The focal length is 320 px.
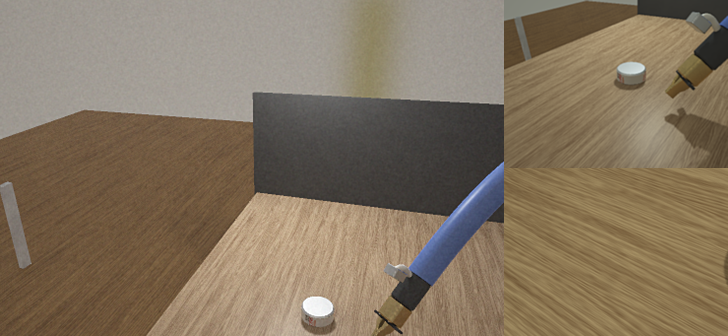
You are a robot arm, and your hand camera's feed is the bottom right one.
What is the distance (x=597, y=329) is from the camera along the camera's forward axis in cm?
19.5

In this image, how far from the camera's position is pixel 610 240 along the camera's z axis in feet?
0.795

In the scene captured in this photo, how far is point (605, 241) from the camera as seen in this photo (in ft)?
0.794

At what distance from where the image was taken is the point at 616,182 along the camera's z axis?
0.287m

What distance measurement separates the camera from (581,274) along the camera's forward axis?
0.732ft

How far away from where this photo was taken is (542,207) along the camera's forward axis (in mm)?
272

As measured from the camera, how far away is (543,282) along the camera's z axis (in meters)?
0.220

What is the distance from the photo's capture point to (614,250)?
9.29 inches

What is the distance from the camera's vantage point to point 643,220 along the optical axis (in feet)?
0.834
